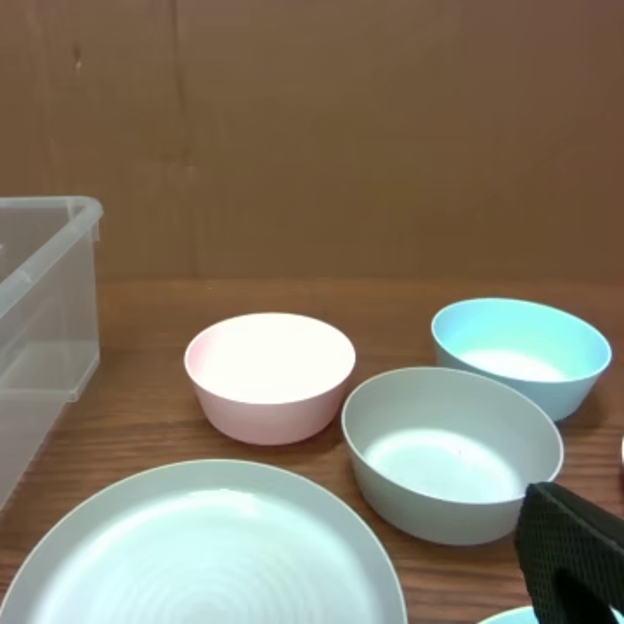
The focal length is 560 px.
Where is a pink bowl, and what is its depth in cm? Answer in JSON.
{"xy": [269, 361], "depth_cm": 44.8}
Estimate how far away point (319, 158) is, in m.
0.57
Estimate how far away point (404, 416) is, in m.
0.38
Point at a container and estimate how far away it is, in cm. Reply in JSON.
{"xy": [453, 441], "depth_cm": 37.2}
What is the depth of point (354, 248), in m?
0.61
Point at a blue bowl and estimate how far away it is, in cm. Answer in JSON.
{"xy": [515, 340], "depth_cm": 45.5}
